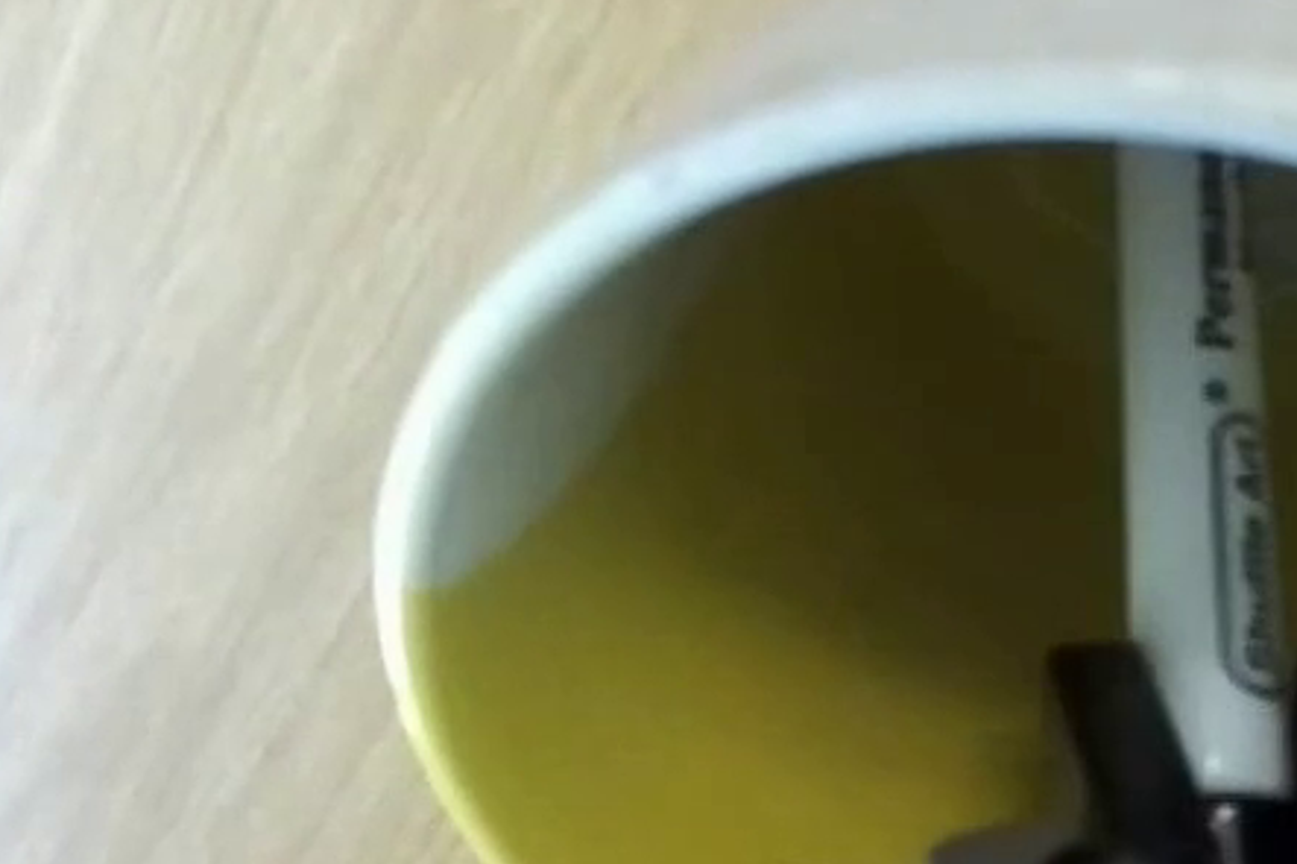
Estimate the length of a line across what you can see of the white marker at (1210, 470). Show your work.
Real size ≈ 1.1 cm
Endpoints: (1126, 477), (1266, 466)
Size in pixels = √((1266 - 1126)² + (477 - 466)²) = 140 px
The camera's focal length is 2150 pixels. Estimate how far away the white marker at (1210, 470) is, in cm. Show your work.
Distance from the camera = focal length · real size / size in pixels = 2150 · 1.1 / 140 = 16.9 cm
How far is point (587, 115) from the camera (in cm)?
23.3
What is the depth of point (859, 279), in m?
0.217
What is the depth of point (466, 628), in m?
0.151
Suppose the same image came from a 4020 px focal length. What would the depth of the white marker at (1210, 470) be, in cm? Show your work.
Distance from the camera = focal length · real size / size in pixels = 4020 · 1.1 / 140 = 31.6 cm
